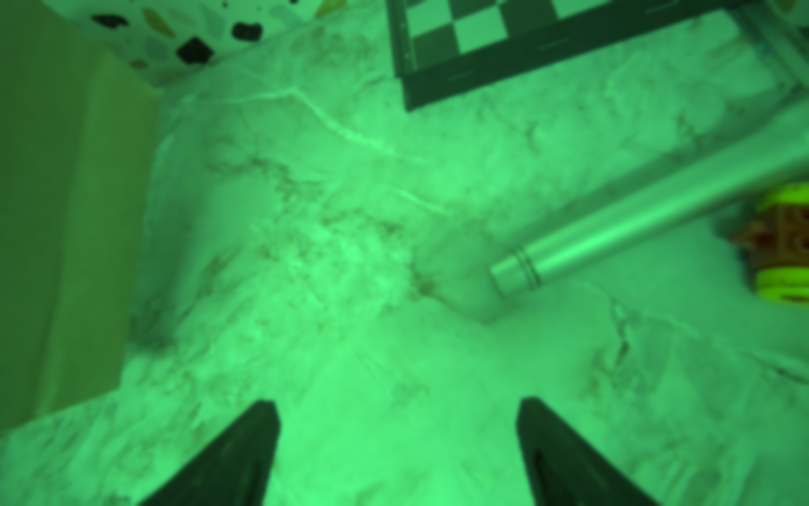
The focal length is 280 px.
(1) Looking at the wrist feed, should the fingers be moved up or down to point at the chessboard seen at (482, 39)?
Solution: Up
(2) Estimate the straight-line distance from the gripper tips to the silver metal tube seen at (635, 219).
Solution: 182mm
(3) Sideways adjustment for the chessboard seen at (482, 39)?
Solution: Right: 70mm
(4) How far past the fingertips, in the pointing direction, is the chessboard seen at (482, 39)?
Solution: 231mm
